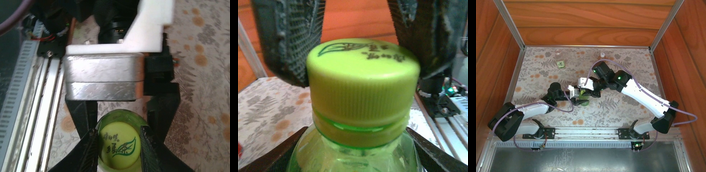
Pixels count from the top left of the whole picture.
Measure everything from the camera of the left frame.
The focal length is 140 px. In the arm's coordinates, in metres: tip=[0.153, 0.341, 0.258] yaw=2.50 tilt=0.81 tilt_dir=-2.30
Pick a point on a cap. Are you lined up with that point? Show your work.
Cap: pixel (118, 145)
Where the gripper would land if it went straight down: (118, 134)
Gap right in the picture ~ 0.000 m
Gap up in the picture ~ -0.006 m
Picture right, in the arm's axes = (cos(yaw), sin(yaw)) = (cos(2.50), sin(2.50)) = (-0.801, 0.598)
Picture up, in the arm's axes = (-sin(yaw), cos(yaw)) = (-0.598, -0.801)
Move = gap right * picture right + gap up * picture up = 0.000 * (-0.801, 0.598) + (-0.006) * (-0.598, -0.801) = (0.004, 0.005) m
Goal = tip + move = (0.153, 0.341) + (0.004, 0.005) = (0.157, 0.346) m
Length of the move = sqrt(0.004**2 + 0.005**2) = 0.006 m
Lined up (within 0.02 m)? 0.006 < 0.02, so yes
